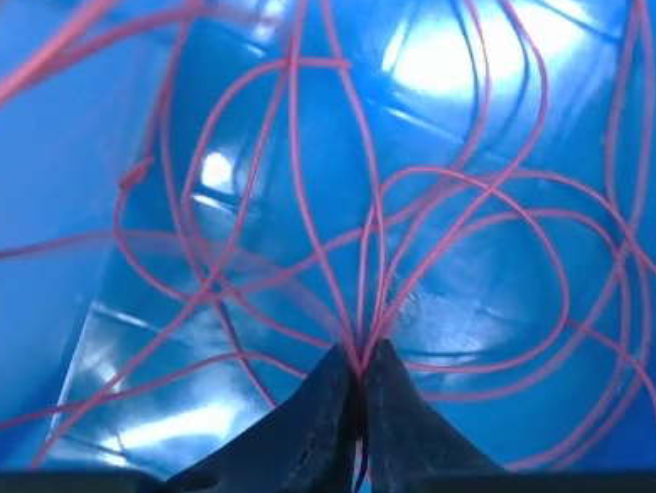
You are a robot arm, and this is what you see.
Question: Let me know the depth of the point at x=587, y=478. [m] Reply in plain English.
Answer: 0.033 metres.

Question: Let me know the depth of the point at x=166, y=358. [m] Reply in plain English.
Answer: 0.161 metres.

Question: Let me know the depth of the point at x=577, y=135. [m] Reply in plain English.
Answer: 0.149 metres.

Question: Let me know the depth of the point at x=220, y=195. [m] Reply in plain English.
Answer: 0.153 metres.

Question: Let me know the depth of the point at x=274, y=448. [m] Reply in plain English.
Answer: 0.086 metres.

